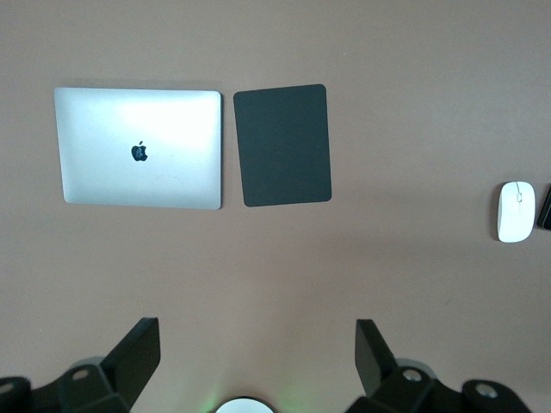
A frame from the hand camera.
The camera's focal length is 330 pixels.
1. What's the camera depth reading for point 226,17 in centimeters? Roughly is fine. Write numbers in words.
Fifty-seven centimetres
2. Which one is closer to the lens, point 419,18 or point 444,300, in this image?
Point 419,18
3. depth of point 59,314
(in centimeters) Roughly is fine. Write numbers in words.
Seventy centimetres
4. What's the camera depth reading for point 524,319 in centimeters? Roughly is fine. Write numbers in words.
Sixty-five centimetres
